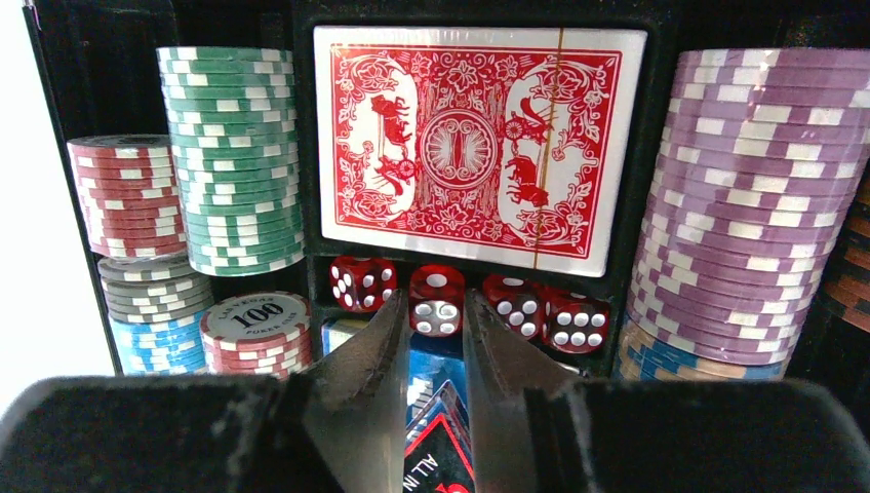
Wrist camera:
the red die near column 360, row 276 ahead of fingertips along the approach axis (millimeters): 6
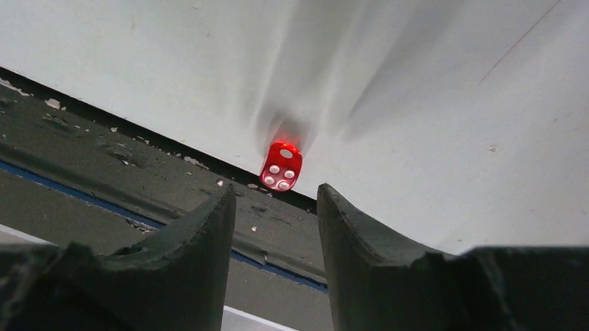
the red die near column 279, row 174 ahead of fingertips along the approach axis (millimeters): 11
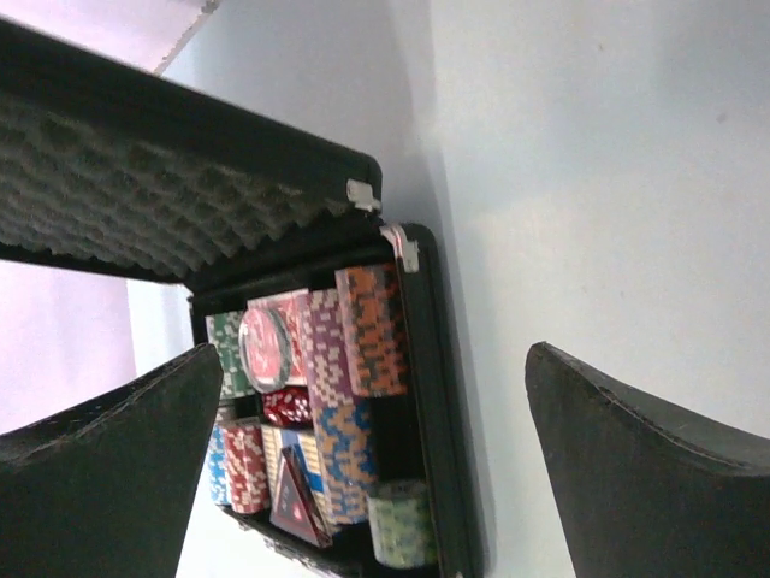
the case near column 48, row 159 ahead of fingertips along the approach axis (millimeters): 112
